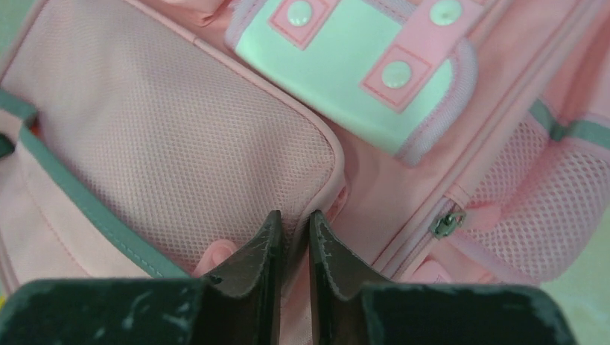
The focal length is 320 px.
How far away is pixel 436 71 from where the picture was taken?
12.1 centimetres

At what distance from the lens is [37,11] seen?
0.190 meters

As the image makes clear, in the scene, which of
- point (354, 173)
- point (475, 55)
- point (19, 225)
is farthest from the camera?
point (19, 225)

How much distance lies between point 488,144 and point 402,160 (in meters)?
0.032

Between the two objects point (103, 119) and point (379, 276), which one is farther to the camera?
point (103, 119)

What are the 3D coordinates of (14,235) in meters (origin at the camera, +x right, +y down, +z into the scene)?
(-0.161, 0.035, 0.178)

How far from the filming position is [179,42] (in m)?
0.162

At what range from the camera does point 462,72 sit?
0.388 feet

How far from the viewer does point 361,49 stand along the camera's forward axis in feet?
0.429

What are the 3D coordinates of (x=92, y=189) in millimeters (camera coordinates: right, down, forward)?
(-101, 8, 152)

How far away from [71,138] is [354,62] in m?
0.148

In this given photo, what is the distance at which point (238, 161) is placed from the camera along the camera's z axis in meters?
0.141

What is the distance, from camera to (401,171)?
0.441 feet

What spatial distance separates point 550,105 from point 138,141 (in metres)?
0.184

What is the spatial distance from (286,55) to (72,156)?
119mm

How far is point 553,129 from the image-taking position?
0.139 metres

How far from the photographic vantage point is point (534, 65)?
119mm

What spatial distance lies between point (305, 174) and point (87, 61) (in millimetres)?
137

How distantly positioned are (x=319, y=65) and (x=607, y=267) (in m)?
0.210

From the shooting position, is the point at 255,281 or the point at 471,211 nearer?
the point at 255,281

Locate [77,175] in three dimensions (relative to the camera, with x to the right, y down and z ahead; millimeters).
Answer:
(-112, 1, 157)

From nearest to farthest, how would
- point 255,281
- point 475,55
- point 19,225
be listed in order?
point 255,281 < point 475,55 < point 19,225
